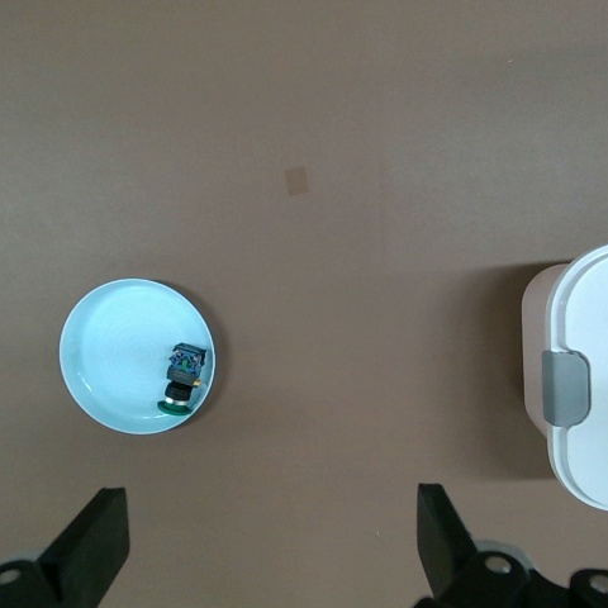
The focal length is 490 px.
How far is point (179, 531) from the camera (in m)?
0.62
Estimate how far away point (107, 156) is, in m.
0.57
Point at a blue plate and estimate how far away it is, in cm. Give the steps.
Position in the image: (120, 335)
Edges: (60, 356), (214, 356)
Size in pixels = 214 - 60 = 154 px
Physical size ~ 18.4 cm
Depth = focal length * physical size / size in pixels = 490 * 18.4 / 154 = 58.5 cm
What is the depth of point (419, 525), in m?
0.14
